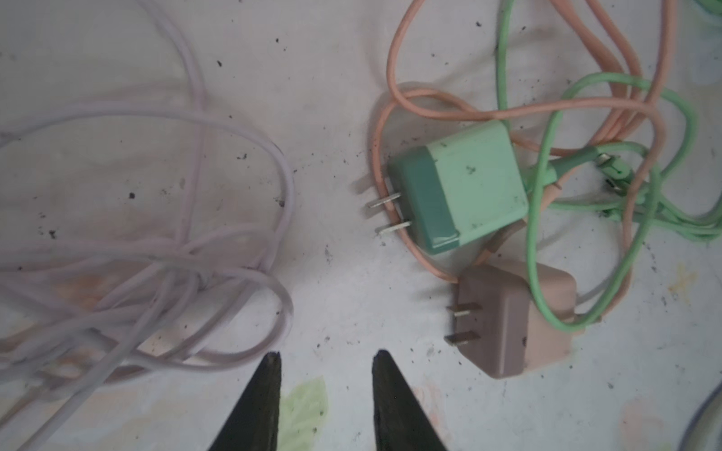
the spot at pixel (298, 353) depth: 139 mm
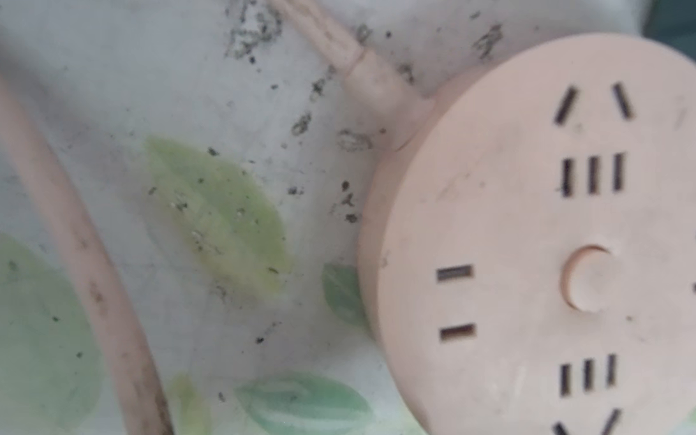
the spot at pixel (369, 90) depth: 110 mm
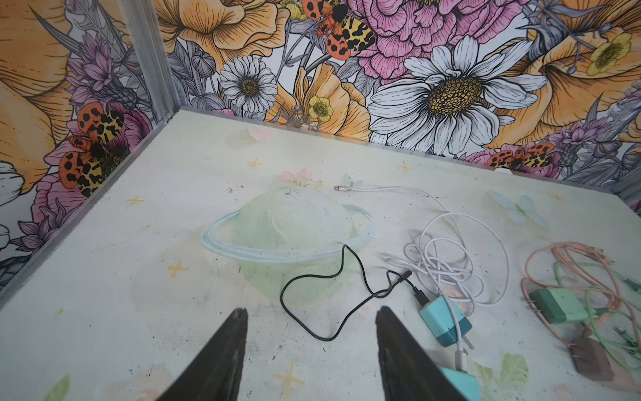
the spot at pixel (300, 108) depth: 534 mm
